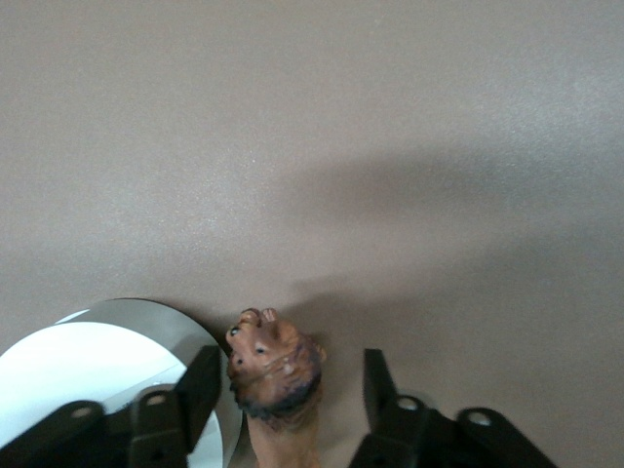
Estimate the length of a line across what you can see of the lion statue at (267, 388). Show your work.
Real span ≈ 3.3 cm
Edges: (231, 388), (321, 388)
Span in the image = 321 − 231 = 90 px
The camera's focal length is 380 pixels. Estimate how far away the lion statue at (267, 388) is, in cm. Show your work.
Depth = focal length × real span ÷ span in the image = 380 × 3.3 ÷ 90 = 13.9 cm
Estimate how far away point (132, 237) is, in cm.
19.3
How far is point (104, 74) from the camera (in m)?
0.185
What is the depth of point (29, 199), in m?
0.193
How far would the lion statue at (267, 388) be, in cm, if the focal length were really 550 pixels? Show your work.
Depth = focal length × real span ÷ span in the image = 550 × 3.3 ÷ 90 = 20.2 cm
